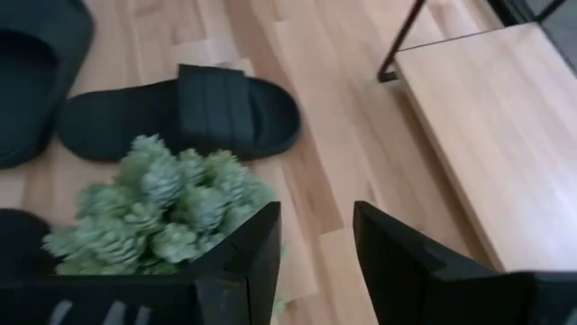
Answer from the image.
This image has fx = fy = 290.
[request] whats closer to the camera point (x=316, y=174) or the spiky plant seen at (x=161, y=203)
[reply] The spiky plant seen at (x=161, y=203).
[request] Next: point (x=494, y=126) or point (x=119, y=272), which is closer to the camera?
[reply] Point (x=119, y=272).
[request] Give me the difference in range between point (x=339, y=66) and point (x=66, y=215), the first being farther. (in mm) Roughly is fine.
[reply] Around 88 mm.
